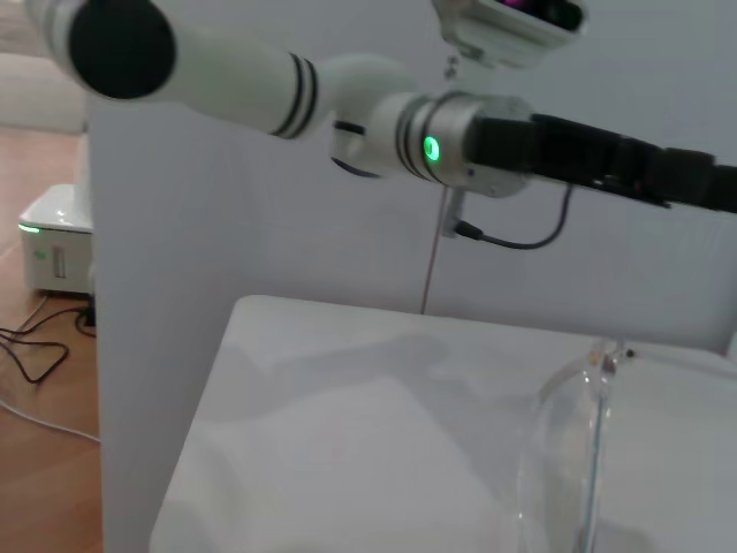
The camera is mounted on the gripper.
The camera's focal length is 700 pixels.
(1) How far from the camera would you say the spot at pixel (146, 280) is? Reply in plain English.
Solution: Estimated at 82.1 cm.
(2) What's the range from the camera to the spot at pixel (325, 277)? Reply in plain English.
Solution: Looks like 81.8 cm.
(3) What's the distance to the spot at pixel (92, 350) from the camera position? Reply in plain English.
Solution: I'd estimate 195.3 cm.
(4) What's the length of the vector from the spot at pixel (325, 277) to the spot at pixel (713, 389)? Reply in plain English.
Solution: approx 44.6 cm
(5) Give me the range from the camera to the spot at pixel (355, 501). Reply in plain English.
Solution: It's roughly 52.4 cm from the lens.
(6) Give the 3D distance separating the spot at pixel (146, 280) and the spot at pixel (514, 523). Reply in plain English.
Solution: About 50.7 cm, straight-line.
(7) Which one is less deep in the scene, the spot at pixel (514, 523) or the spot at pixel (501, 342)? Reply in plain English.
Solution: That would be the spot at pixel (514, 523).
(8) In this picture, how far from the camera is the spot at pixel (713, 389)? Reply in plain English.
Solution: 76.3 cm or so.
